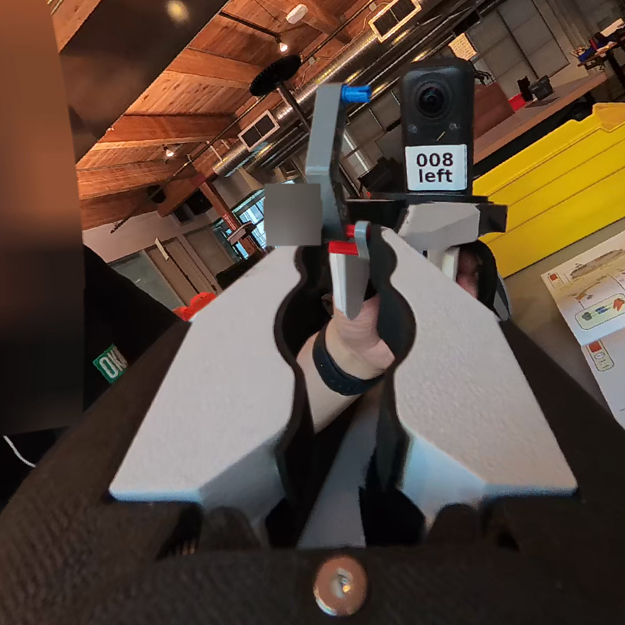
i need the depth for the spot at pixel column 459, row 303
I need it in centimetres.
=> Roughly 9.7 centimetres
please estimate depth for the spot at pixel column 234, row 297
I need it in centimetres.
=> Roughly 10.4 centimetres
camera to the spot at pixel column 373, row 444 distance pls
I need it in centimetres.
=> Roughly 39.2 centimetres
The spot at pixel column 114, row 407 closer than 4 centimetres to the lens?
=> No
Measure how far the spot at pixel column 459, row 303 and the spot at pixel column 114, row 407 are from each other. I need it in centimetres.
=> Roughly 7.0 centimetres
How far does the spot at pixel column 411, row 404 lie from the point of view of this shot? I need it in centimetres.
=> Roughly 7.7 centimetres
